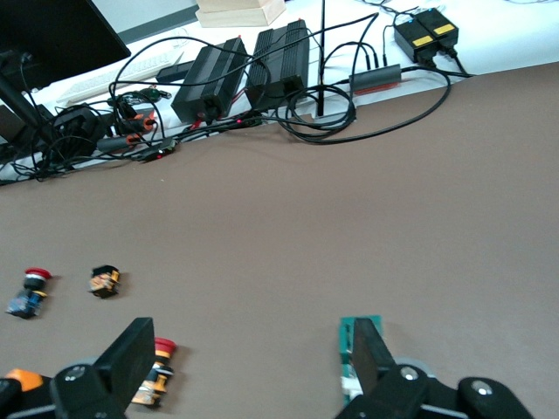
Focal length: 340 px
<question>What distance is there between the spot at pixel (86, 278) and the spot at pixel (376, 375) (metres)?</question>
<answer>about 0.592 metres</answer>
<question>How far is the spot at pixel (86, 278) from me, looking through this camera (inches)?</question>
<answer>about 22.7 inches</answer>
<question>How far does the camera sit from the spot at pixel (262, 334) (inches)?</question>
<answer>about 16.4 inches</answer>
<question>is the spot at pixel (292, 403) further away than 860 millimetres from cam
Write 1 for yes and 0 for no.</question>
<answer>0</answer>
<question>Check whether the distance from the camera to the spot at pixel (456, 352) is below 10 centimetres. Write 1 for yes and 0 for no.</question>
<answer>0</answer>
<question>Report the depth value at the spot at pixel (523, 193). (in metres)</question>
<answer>about 0.417 metres</answer>
